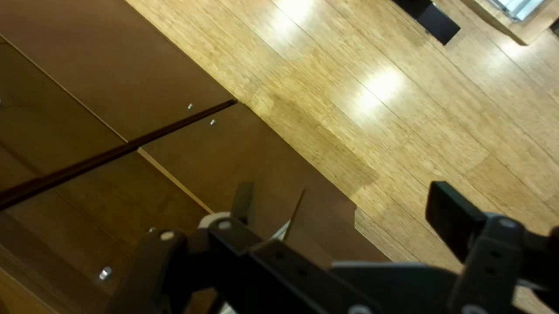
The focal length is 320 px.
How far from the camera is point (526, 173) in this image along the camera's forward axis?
1359 millimetres

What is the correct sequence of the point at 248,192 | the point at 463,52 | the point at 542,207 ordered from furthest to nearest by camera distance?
the point at 542,207
the point at 463,52
the point at 248,192

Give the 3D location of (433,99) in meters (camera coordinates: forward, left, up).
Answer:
(1.332, -0.633, 0.248)

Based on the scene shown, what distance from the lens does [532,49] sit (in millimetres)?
1188

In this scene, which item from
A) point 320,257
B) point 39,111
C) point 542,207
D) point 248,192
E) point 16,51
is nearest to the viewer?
point 248,192

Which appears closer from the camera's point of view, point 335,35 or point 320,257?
point 320,257

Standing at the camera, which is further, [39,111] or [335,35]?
[335,35]

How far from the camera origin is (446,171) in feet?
4.687

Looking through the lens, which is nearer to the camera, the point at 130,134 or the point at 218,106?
the point at 130,134

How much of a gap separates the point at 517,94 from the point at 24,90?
62.35 inches

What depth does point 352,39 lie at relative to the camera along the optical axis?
131.2cm

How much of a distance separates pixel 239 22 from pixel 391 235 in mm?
1221

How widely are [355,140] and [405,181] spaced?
30.2 centimetres

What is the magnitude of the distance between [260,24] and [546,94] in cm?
116.4

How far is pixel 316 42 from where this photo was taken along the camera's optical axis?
134.6 cm

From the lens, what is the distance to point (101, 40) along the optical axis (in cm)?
105.4

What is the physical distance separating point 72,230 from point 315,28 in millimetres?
1143

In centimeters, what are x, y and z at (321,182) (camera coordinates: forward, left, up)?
(144.8, -18.0, -10.8)

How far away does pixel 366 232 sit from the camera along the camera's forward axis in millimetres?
1600

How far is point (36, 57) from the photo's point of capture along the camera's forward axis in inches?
30.70

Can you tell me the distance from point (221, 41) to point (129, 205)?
1.002m

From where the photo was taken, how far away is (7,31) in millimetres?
785

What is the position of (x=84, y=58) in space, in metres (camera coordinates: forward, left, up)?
(0.910, 0.560, 0.286)
